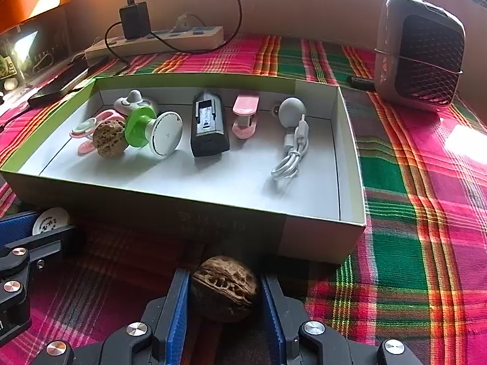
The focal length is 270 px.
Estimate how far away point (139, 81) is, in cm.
23.3
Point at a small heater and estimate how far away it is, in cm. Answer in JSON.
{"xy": [420, 38], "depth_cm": 17.6}
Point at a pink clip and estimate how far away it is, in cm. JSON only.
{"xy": [246, 104], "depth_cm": 19.6}
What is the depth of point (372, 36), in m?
0.370
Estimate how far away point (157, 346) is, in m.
0.073
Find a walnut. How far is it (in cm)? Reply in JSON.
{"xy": [224, 288], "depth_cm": 10.5}
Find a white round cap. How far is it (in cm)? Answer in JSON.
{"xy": [53, 218], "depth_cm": 13.8}
